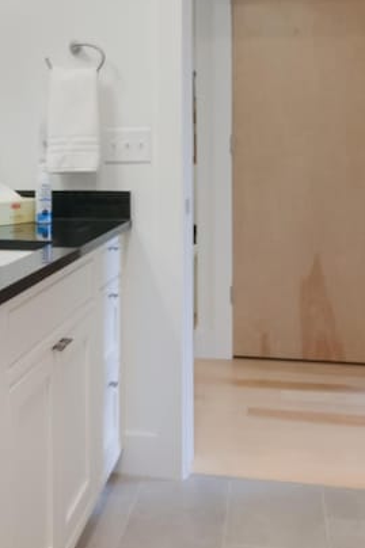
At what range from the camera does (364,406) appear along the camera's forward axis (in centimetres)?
329

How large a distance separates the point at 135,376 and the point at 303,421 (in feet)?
2.88

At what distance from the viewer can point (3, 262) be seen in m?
1.88

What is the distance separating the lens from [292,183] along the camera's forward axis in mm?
3688

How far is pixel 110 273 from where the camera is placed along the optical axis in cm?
231

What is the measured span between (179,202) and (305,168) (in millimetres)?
1434

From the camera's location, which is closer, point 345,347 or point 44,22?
point 44,22

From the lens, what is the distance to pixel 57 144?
91.4 inches

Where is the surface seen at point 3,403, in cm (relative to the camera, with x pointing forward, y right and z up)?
(141, -33, -24)

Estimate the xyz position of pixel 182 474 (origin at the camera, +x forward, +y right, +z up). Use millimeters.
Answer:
(2559, -6, -641)

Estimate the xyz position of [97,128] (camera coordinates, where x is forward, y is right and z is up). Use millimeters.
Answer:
(2303, -270, 462)

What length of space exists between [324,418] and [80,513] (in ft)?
4.62

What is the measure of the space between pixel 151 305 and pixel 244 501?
2.15 ft

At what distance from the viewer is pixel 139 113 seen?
2.39 m

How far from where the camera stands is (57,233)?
7.00 feet

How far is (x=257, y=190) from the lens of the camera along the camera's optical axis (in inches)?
146

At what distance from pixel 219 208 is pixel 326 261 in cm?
58

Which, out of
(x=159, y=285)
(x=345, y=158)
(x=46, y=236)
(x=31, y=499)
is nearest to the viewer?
(x=31, y=499)

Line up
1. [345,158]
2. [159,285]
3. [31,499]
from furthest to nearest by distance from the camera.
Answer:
1. [345,158]
2. [159,285]
3. [31,499]

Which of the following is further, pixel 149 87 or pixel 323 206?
pixel 323 206

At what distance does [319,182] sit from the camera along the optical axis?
3675mm

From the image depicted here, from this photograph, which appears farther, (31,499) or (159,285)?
(159,285)

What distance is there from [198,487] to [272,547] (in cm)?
38
